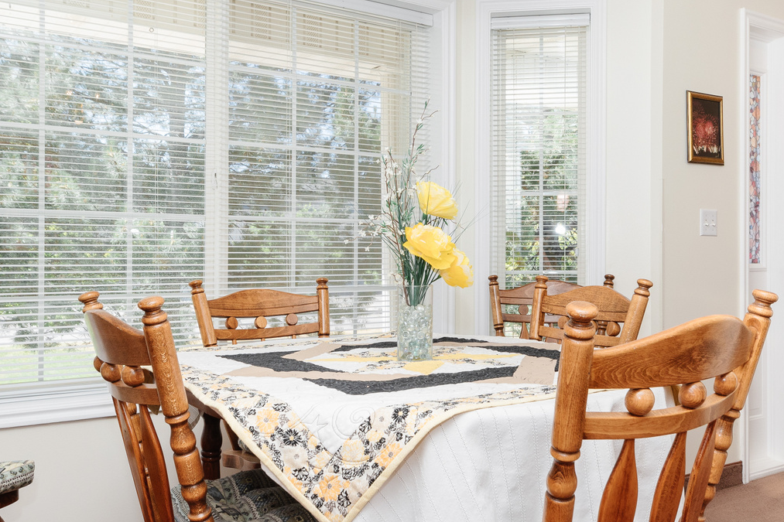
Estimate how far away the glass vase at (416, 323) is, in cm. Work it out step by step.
Edges: (408, 288), (410, 361)
Actual span ≈ 18.1 cm
Span in pixels = √((410 - 408)² + (361 - 288)²) = 73 px
Focal length ≈ 770 px
Depth = focal length × actual span / span in pixels = 770 × 18.1 / 73 = 190.9 cm
